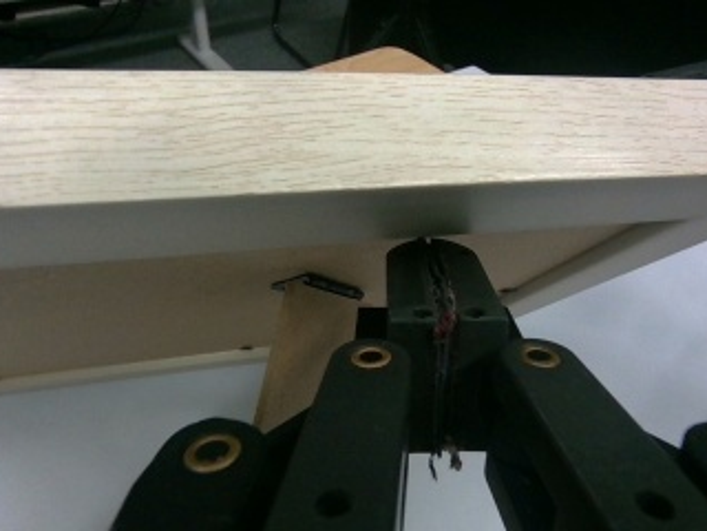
How far away does the point at column 562, row 383 sit from the point where this was shot? In centimetres, please.
Roughly 6.3 cm

What distance separates the point at column 193, row 341 from the camera? In centimetres, please.
Roughly 22.2 cm

distance from camera to the point at column 98, row 390? In centimetres, please.
Roughly 23.4 cm

